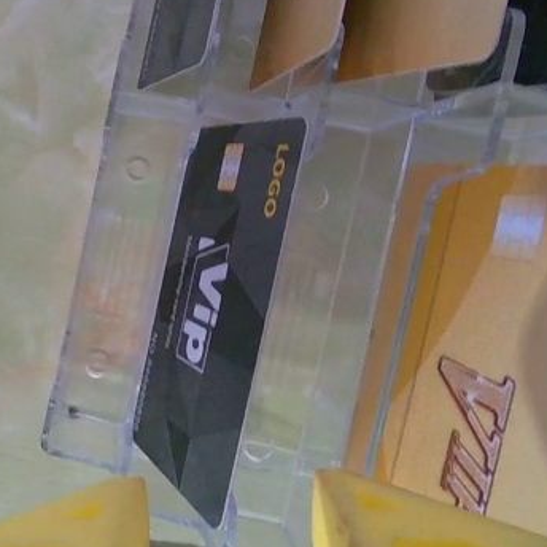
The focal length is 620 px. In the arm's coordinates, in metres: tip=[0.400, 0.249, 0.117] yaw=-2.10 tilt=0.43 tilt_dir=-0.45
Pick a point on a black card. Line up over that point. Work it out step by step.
Black card: pixel (242, 166)
Spot straight below the gripper: (233, 436)
Error right in the picture ≈ 0.003 m
Error up in the picture ≈ 0.058 m
Picture right, in the arm's axes = (cos(yaw), sin(yaw)) = (cos(-2.10), sin(-2.10)) = (-0.505, -0.863)
Picture up, in the arm's axes = (-sin(yaw), cos(yaw)) = (0.863, -0.505)
Move = error right · picture right + error up · picture up = 0.003 · (-0.505, -0.863) + 0.058 · (0.863, -0.505) = (0.049, -0.032) m
New position = tip + move = (0.400, 0.249) + (0.049, -0.032) = (0.449, 0.217) m
Distance to move = √(0.049² + (-0.032)²) = 0.059 m
Lined up before moving (within 0.02 m)? 0.059 ≥ 0.02, so no
